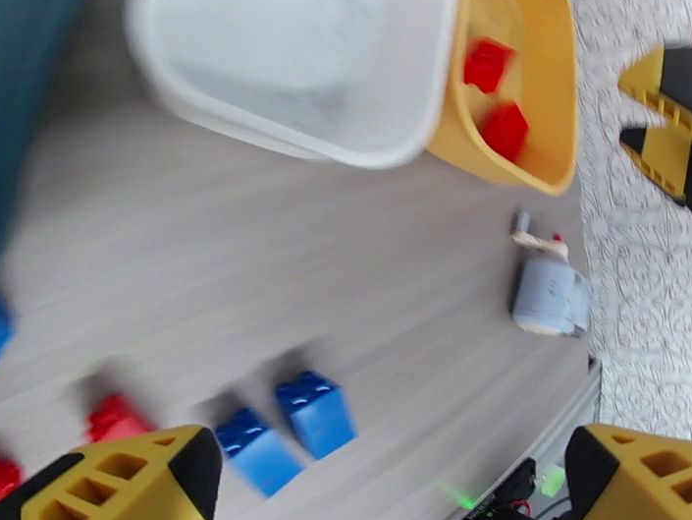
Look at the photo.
In the camera image, which way should you not move to go from the small red lego at <115, 421> toward the blue brick at <256, 451>, right or left?
Left
In the camera image, is it false that the blue brick at <256, 451> isn't on the small red lego at <115, 421>'s left?
No
